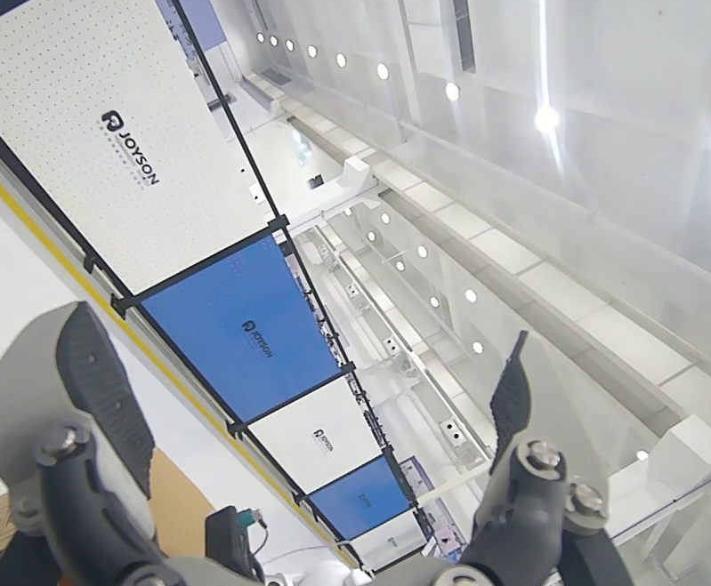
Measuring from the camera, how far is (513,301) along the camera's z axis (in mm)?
11146

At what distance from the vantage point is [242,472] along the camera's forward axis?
3231 millimetres

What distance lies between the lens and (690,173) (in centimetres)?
785.6

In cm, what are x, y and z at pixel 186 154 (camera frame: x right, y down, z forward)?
(-89.8, -74.5, 221.2)

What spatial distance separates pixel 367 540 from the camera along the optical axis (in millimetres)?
5511

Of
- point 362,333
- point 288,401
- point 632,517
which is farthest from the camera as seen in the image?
point 362,333

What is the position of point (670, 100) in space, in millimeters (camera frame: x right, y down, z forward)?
(5305, -3246, 7557)

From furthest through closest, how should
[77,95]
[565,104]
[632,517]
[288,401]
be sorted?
[565,104] > [632,517] > [288,401] > [77,95]

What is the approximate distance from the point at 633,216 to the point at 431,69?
21.265 feet

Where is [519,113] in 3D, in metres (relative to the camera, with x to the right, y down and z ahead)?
(3.800, -4.196, 10.482)

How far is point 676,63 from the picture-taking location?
283.05 inches

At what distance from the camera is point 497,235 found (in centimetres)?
1187.8

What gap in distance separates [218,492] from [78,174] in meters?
2.09

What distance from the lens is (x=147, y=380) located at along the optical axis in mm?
2406

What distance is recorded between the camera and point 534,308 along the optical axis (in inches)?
420.32

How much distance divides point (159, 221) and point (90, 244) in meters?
0.41

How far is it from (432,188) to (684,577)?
11895mm

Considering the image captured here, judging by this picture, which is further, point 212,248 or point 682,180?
point 682,180

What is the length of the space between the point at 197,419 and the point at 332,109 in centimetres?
1558.8

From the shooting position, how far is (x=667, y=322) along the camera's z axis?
892.1cm

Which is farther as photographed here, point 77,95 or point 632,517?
point 632,517

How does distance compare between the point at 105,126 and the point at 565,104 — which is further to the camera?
the point at 565,104

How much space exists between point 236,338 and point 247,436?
3.591 ft
